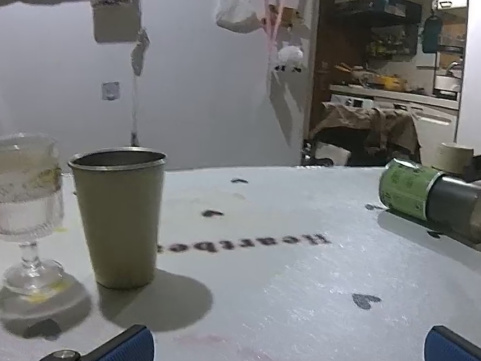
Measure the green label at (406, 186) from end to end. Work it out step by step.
Physical size ≈ 6.9 cm
Edges: (400, 212), (413, 163)
Size in the image = √((413 - 400)² + (212 - 163)²) = 51 px
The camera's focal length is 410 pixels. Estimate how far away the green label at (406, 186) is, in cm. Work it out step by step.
Distance from the camera = focal length · physical size / size in the image = 410 · 6.9 / 51 = 55.5 cm
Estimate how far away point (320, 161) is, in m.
1.431
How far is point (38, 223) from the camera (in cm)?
27.5
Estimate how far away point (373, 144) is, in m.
1.454
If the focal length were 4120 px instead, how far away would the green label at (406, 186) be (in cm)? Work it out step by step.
Distance from the camera = focal length · physical size / size in the image = 4120 · 6.9 / 51 = 557.4 cm
